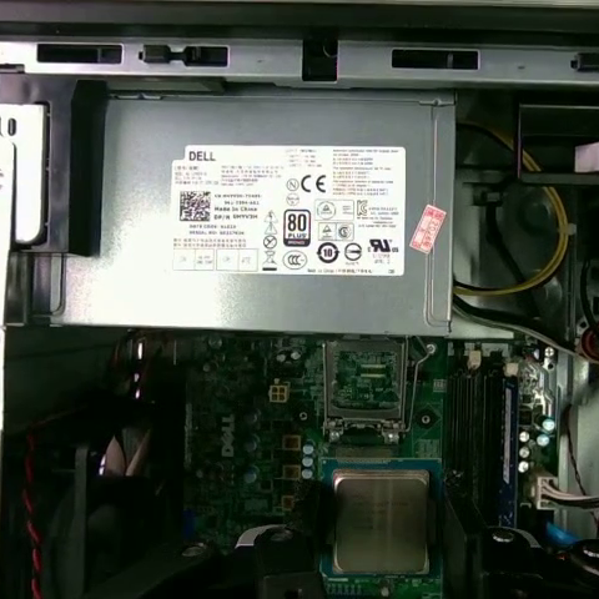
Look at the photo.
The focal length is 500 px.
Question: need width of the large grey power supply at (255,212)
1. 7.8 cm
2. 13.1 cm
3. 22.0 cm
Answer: 1

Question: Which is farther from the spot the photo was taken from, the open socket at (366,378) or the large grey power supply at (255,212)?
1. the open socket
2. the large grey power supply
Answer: 1

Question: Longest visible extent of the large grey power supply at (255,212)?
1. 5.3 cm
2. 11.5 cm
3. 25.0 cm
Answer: 2

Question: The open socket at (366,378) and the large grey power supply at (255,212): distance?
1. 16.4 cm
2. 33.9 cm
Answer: 1

